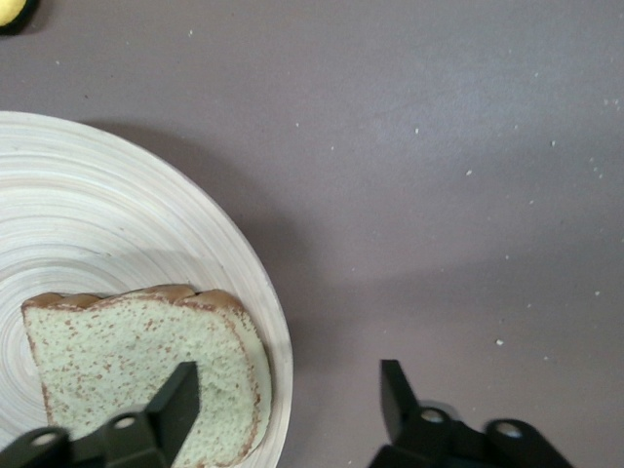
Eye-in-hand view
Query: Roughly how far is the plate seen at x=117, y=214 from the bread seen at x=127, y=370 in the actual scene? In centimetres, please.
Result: 9.0 cm.
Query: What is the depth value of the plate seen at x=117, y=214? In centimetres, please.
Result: 21.8 cm.
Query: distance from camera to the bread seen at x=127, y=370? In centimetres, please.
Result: 21.5 cm.
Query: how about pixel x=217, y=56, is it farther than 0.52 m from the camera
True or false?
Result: False.
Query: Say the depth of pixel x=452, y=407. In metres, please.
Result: 0.265 m.
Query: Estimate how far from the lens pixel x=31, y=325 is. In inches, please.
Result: 8.7 in.
